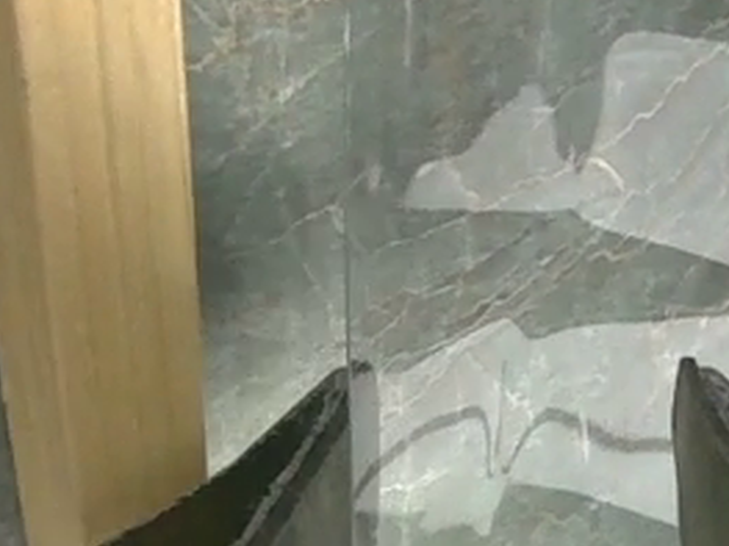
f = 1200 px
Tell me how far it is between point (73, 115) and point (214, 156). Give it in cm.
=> 2.8 centimeters
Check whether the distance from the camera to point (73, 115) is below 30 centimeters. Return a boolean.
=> true
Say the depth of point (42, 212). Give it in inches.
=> 4.5 inches
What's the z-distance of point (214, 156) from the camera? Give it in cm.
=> 13.9 centimeters
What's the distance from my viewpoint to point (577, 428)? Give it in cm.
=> 21.2 centimeters
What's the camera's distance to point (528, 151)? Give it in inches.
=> 6.8 inches
